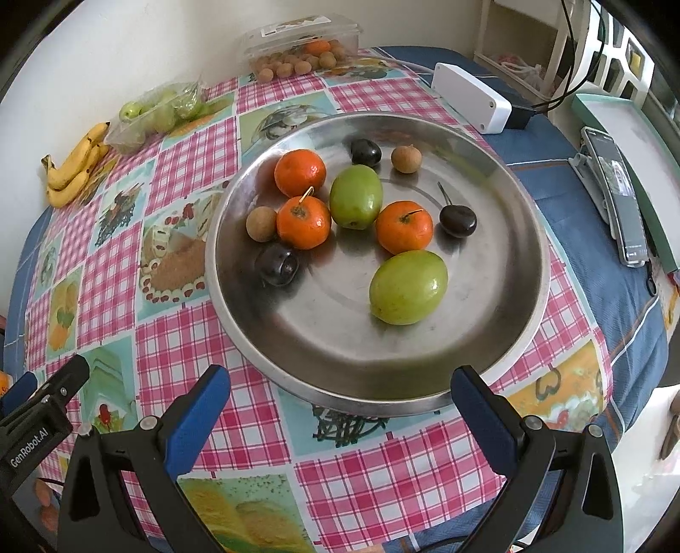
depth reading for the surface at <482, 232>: 17.2 centimetres
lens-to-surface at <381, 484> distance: 12.1 centimetres
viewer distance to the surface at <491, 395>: 7.7 centimetres
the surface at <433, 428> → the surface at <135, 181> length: 42.0 centimetres
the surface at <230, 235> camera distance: 16.8 centimetres
